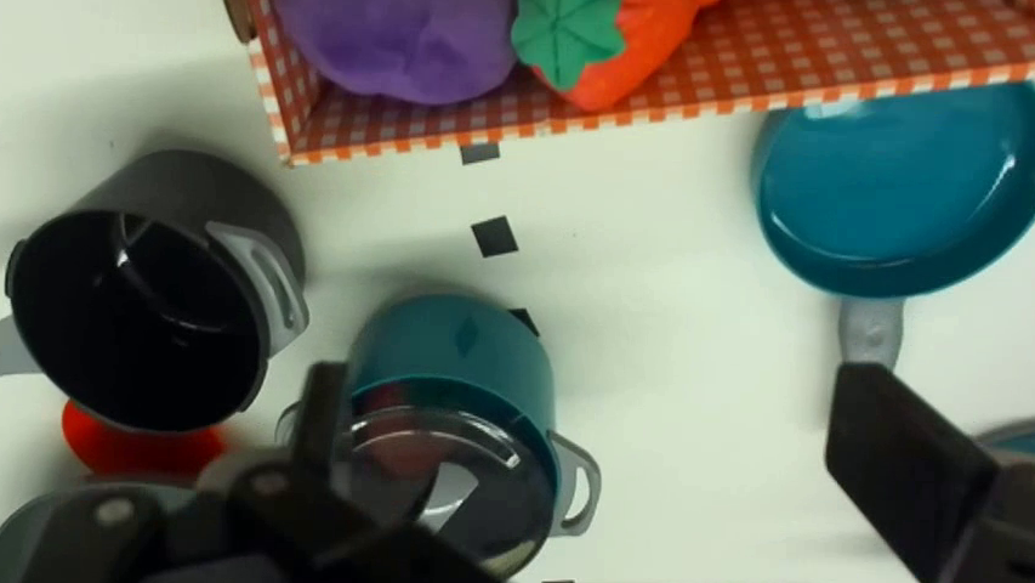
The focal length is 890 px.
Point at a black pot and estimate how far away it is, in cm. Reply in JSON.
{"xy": [153, 278], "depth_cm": 45.3}
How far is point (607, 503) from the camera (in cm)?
50.9
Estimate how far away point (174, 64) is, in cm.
40.6
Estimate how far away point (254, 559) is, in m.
0.111
